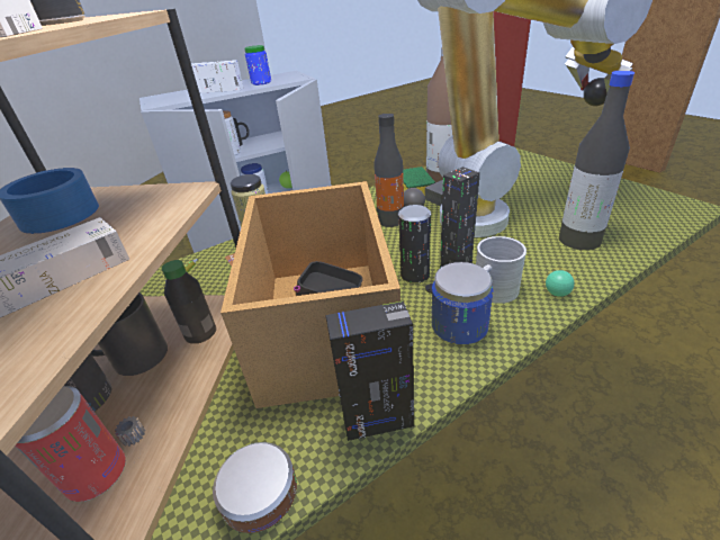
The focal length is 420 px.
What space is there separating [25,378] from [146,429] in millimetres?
240

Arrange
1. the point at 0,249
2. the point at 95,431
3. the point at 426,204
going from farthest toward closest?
the point at 426,204 → the point at 0,249 → the point at 95,431

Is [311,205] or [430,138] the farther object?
[430,138]

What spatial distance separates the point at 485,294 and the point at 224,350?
0.393 m

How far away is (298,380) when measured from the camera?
0.535m

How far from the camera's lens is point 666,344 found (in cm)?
172.9

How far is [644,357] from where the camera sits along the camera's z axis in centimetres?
168.7

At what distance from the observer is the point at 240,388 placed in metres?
0.586

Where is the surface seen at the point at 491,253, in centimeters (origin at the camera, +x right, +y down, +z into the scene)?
(22.4, -2.8, 71.2)

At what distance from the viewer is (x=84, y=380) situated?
20.89 inches

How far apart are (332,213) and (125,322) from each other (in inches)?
14.05

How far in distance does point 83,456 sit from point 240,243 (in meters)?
0.296

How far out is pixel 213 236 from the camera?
1508mm

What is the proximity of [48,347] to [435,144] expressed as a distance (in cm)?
87.1

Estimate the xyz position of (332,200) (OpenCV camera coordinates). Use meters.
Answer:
(-0.047, -0.118, 0.712)

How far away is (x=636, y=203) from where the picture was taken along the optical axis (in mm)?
911

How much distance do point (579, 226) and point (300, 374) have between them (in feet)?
1.878

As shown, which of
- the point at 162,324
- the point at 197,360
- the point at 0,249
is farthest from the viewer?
the point at 162,324

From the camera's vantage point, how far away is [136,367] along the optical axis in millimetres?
600

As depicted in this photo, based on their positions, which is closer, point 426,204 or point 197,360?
point 197,360

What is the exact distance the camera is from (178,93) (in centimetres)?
145.0

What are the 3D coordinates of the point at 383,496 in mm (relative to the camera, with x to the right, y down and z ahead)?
(73, 722, 1327)
